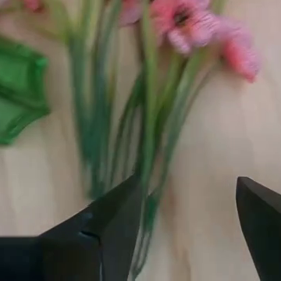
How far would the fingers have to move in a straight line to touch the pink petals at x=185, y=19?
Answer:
3.3 in
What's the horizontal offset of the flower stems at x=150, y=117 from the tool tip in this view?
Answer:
left: 0.8 in
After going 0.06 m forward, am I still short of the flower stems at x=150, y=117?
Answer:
no
